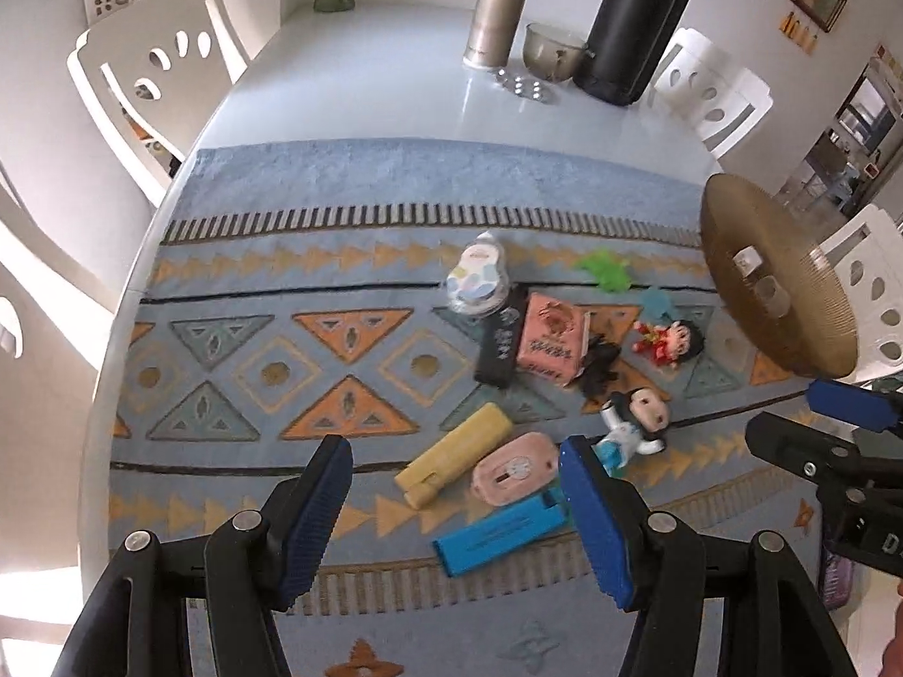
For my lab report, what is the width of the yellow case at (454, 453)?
Approx. 25 millimeters

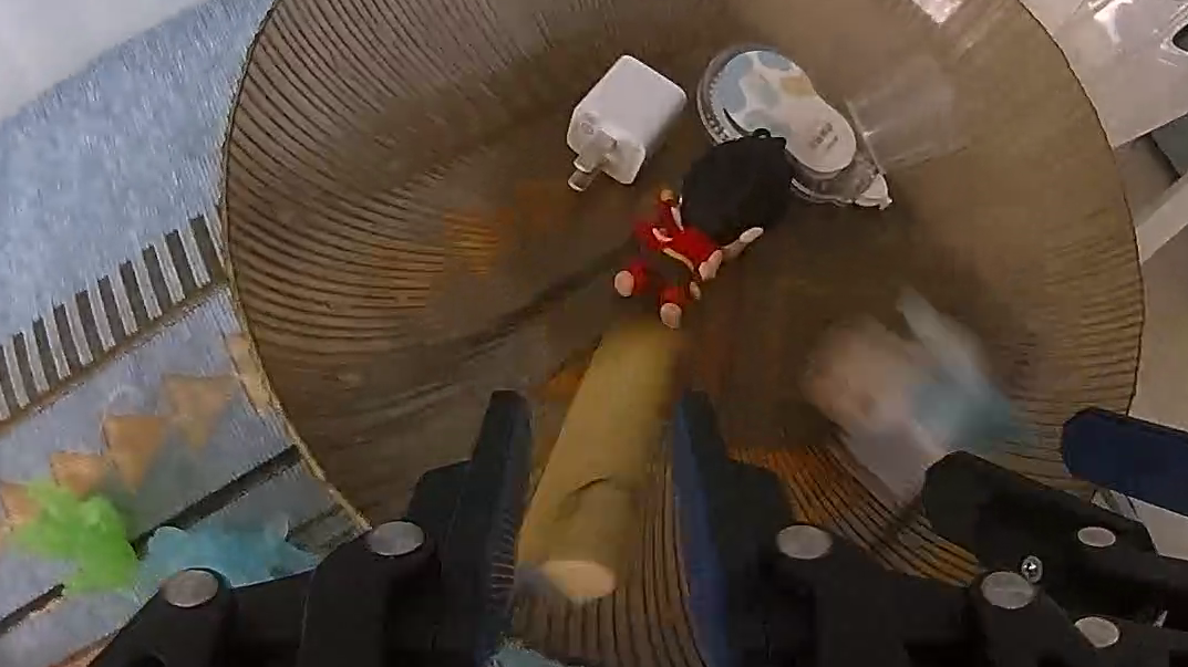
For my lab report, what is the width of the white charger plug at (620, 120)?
Approx. 27 millimeters

